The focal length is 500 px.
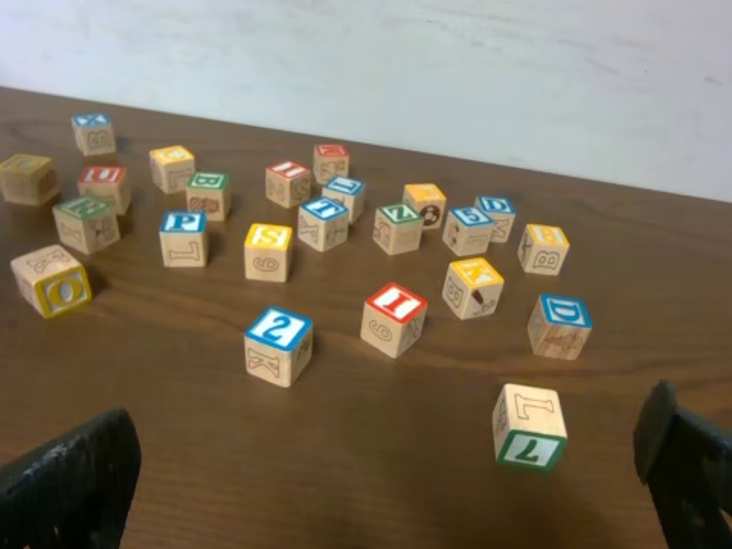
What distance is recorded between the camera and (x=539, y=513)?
9.57 inches

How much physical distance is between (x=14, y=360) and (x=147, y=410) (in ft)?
0.287

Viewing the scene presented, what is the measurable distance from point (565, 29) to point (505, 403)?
1.391 ft

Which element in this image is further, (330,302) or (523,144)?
(523,144)

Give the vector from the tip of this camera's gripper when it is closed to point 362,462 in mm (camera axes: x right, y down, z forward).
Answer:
(-5, 63, 161)

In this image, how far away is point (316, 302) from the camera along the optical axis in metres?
0.353

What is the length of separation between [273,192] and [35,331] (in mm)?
219

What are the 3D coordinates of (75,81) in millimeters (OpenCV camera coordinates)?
(-349, -232, 601)

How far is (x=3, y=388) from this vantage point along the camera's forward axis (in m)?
0.270

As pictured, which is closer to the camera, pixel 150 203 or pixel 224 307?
pixel 224 307

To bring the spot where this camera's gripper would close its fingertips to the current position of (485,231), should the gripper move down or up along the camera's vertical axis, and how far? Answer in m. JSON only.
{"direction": "up", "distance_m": 0.071}

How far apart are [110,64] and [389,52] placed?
1.075ft

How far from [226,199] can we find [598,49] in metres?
0.412

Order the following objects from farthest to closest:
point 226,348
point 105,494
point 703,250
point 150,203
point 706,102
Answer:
point 706,102
point 703,250
point 150,203
point 226,348
point 105,494

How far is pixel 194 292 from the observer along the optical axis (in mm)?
348

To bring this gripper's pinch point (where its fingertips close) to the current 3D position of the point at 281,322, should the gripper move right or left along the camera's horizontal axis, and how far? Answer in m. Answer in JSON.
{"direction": "left", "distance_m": 0.052}

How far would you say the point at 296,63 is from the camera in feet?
1.822

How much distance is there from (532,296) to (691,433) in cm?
31.9

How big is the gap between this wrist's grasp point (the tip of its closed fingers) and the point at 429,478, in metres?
0.175

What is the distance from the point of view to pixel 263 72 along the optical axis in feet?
1.857

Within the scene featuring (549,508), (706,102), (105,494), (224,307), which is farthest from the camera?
(706,102)

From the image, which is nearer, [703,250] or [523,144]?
[703,250]

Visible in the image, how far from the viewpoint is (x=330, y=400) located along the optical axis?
0.937 ft

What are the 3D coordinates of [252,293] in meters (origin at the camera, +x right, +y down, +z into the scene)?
(-0.080, 0.014, 0.355)

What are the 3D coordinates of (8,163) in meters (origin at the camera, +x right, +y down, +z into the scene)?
(-0.286, -0.089, 0.403)

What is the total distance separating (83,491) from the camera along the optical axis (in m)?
0.078

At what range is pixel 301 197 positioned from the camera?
460 mm
